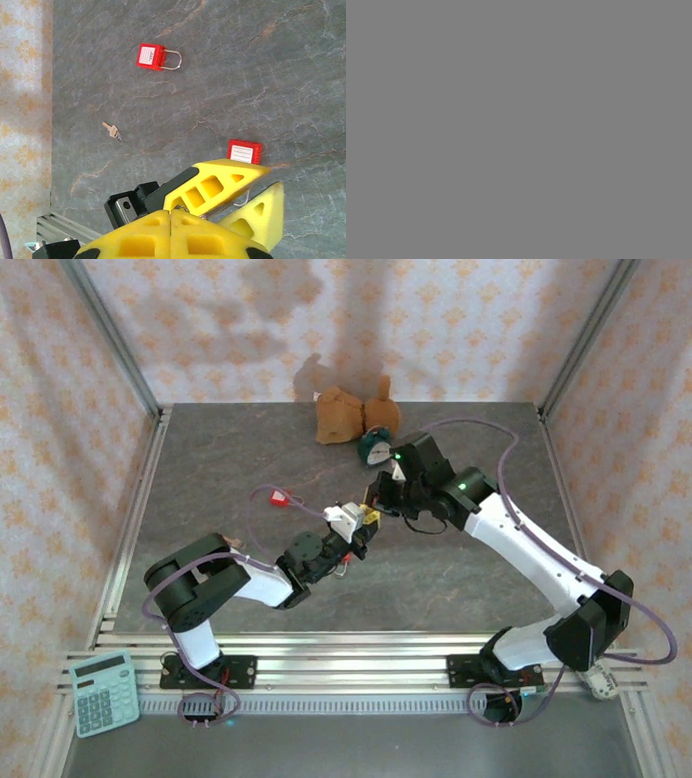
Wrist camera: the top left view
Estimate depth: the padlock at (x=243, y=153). 0.295 meters
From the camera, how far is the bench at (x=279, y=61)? 0.289 meters
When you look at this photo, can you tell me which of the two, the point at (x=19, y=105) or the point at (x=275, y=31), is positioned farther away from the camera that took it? the point at (x=19, y=105)
